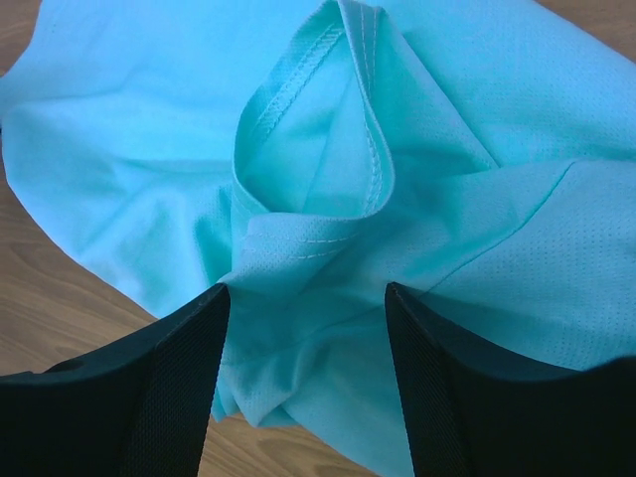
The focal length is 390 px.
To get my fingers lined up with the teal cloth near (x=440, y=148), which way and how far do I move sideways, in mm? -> right: 51 mm
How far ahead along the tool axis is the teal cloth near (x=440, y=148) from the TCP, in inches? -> around 1.5 in
